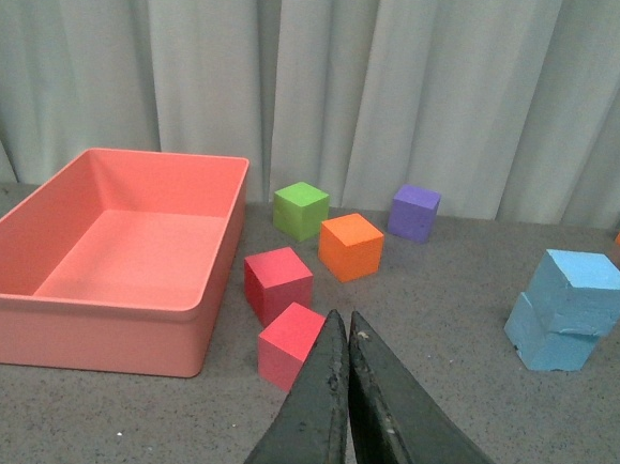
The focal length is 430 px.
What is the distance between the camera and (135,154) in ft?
2.08

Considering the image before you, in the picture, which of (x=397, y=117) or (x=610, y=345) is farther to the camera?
(x=397, y=117)

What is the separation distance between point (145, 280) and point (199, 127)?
10.74 inches

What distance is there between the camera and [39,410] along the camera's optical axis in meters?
0.38

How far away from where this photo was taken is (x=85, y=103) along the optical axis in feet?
2.14

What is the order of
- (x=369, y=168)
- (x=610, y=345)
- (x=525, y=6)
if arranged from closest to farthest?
(x=610, y=345) < (x=525, y=6) < (x=369, y=168)

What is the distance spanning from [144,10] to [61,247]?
0.36 m

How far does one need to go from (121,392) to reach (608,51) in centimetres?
73.7

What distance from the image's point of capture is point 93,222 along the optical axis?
642 millimetres

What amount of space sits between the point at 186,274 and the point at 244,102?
280 mm

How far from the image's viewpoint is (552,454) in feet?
1.23

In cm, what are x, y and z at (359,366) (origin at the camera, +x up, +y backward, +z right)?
(-2.5, -8.0, 0.9)

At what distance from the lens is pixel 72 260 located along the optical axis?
0.56 metres

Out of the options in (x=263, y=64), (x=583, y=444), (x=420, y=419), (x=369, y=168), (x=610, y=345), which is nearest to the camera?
(x=420, y=419)

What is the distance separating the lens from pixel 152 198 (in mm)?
671

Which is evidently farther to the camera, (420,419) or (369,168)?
(369,168)

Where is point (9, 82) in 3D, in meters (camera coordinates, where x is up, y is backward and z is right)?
(0.240, -0.675, -0.483)

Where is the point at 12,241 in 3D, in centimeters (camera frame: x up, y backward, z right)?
(-1.0, -46.3, -33.1)

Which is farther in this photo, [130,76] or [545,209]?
[545,209]

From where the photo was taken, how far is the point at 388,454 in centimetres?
6.5

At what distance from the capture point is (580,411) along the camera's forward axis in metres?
0.42

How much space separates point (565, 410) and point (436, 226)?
1.146 feet

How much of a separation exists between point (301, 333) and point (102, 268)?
0.31 m
